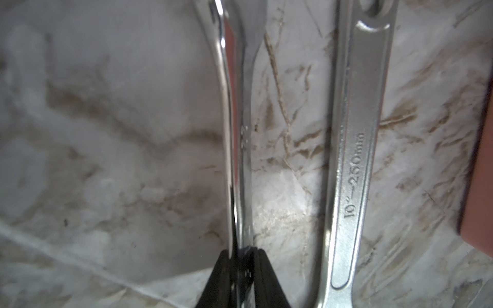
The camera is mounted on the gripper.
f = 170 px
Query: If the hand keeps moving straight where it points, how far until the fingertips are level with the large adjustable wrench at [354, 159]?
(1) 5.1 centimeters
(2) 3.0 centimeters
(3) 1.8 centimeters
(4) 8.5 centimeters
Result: (3) 1.8 centimeters
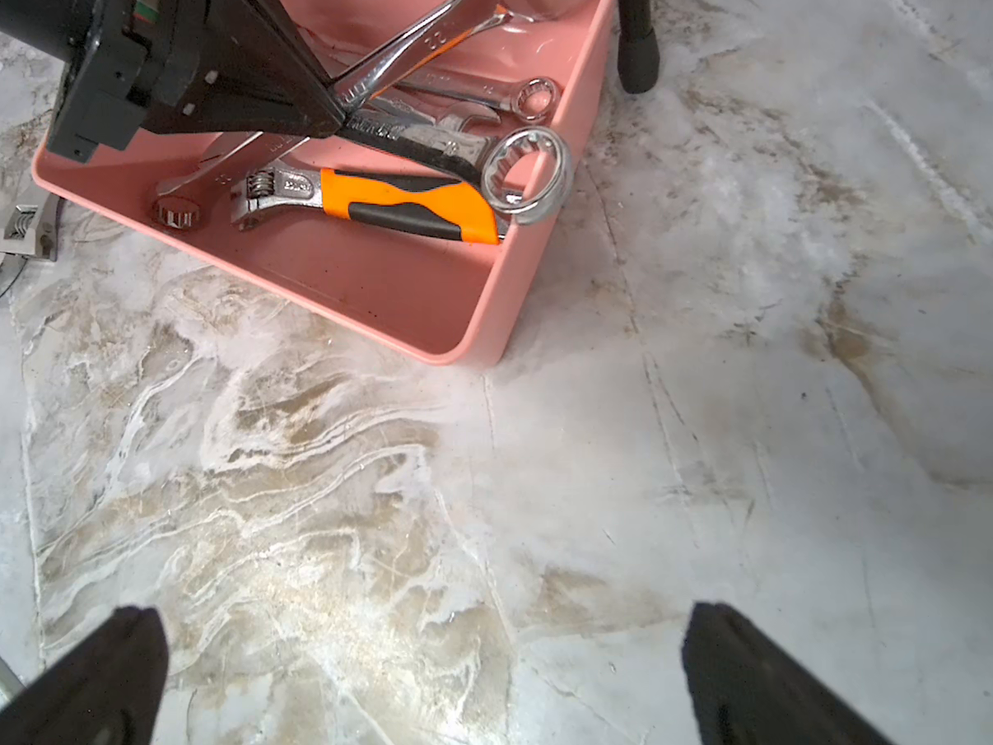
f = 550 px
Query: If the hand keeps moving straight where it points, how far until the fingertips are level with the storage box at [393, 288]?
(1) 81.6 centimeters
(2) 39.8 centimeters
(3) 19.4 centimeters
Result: (3) 19.4 centimeters
